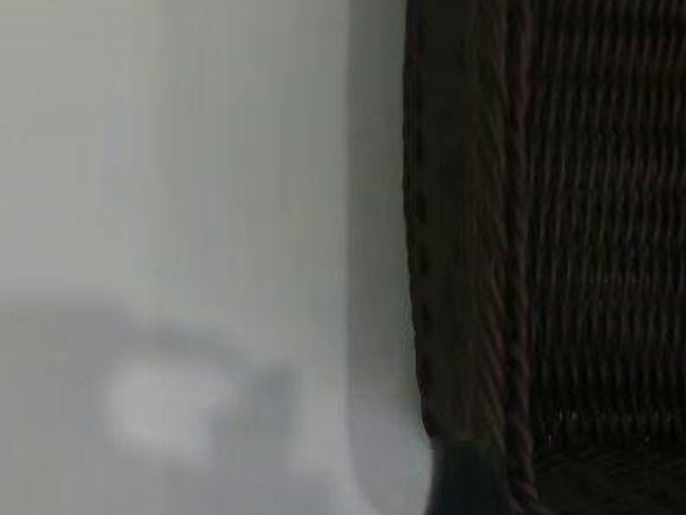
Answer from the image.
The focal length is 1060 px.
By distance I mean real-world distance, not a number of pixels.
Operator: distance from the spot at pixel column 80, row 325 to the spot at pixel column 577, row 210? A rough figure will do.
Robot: 183 mm
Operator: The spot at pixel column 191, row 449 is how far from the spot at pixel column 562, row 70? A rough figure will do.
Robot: 193 mm
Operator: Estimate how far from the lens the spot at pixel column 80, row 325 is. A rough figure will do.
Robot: 363 mm
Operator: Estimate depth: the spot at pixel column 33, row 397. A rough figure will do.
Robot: 357 mm
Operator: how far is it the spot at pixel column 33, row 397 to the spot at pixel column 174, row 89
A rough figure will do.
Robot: 118 mm
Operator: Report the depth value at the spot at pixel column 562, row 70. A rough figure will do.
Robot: 395 mm
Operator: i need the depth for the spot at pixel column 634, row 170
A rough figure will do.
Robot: 398 mm
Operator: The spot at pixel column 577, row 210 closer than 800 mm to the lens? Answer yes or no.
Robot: yes
